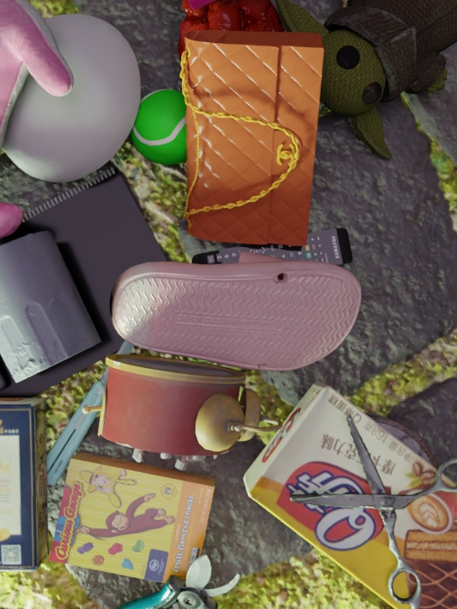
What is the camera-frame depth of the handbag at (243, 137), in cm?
64.4
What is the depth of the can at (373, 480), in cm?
68.7
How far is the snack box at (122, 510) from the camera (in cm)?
68.3
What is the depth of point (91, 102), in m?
0.646
